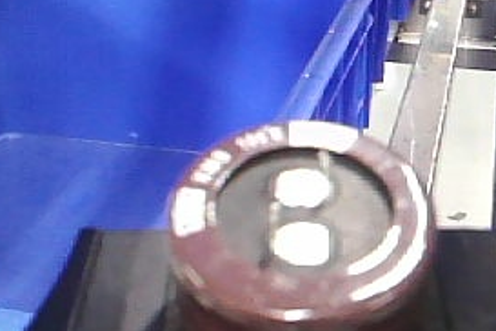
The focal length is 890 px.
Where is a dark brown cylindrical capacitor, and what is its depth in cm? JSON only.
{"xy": [302, 226], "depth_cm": 8.8}
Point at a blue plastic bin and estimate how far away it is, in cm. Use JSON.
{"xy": [48, 84], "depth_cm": 69.1}
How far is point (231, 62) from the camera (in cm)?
65.1
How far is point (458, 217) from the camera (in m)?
0.72
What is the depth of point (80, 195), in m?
0.62
